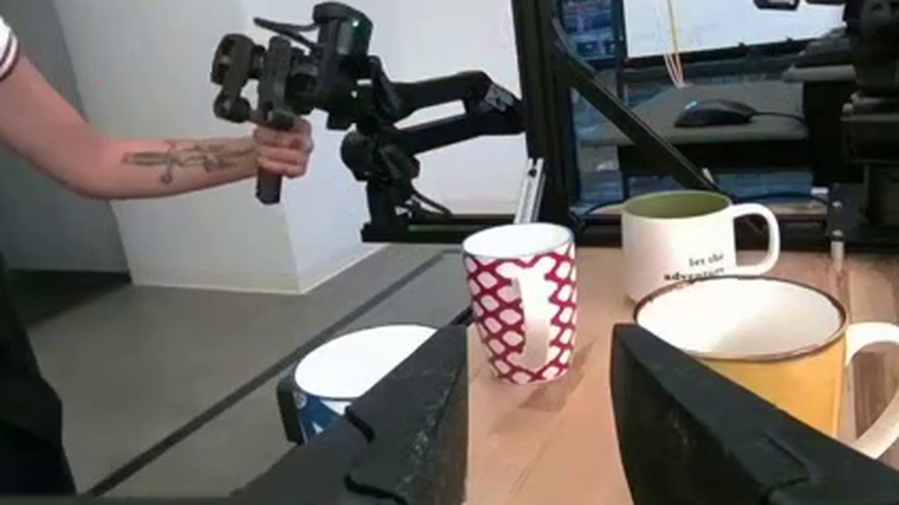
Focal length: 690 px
My fingers vs the handle near (870, 336): how far apart, left to right (cm)? Tell me briefly.
17 cm to the right, approximately.
How far does the hand need to go straight ahead to be even with the red-and-white patterned mug (cm)? Tell me briefly.
The red-and-white patterned mug is 33 cm ahead.
Along the direction of approach, how far does the handle near (870, 336) lie ahead of the tips (cm)? Tell me briefly.
Close to 18 cm.
